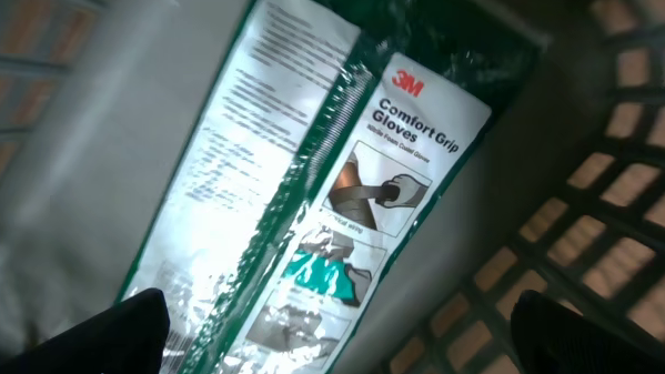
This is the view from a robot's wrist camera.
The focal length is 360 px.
Is it the spot at pixel x=625, y=261 or the spot at pixel x=402, y=225 that's farther from the camera?
the spot at pixel x=402, y=225
41 cm — is the spot at pixel x=447, y=354 closer than that to the camera?
yes
The spot at pixel x=421, y=282 nearer to the lens than the spot at pixel x=462, y=69?
no
How far is the spot at pixel x=614, y=148 from me, looking through this camera?
17 cm
What is the distance between the spot at pixel x=625, y=261 and the spot at pixel x=402, y=225, measured point to point?
10 cm
Along the viewing direction, how far away is the spot at pixel x=390, y=37?
17 cm
